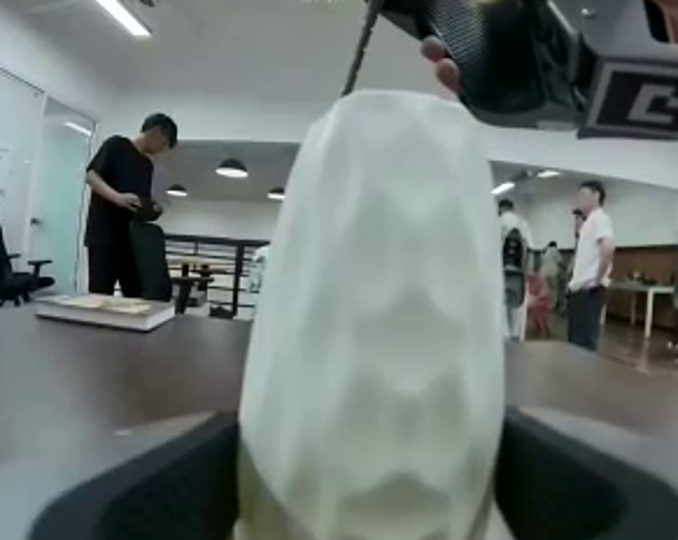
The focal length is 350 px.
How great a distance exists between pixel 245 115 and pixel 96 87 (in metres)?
2.00

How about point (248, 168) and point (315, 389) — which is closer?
point (315, 389)

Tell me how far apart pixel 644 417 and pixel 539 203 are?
510.5cm

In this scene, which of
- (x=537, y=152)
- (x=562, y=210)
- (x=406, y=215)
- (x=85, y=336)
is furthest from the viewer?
(x=562, y=210)

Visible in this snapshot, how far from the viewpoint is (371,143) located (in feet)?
0.28

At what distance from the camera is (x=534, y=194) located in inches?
180.37

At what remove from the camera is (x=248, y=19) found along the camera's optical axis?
11.630ft

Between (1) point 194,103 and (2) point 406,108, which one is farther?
(1) point 194,103

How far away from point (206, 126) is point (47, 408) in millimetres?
4186

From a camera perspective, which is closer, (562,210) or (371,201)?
(371,201)

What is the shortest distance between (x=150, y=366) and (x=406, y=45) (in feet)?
13.99

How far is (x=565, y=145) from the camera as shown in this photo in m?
3.62

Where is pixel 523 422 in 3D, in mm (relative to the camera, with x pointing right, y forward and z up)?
(55, 95, -47)

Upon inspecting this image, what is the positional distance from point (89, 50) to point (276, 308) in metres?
5.09

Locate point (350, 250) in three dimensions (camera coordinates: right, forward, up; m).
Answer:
(0.003, 0.084, 0.005)

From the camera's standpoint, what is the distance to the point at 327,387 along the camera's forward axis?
8.4 cm

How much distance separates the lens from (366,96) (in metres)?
0.09

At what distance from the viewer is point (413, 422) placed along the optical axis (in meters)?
0.08

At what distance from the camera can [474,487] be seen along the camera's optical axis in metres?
0.09

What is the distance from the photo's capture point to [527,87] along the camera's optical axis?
0.15 metres

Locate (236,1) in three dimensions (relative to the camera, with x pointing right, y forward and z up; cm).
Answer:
(-119.3, 323.2, 299.0)

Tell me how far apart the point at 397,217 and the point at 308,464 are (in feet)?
0.22

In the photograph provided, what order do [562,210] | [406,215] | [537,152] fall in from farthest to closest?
[562,210] > [537,152] > [406,215]
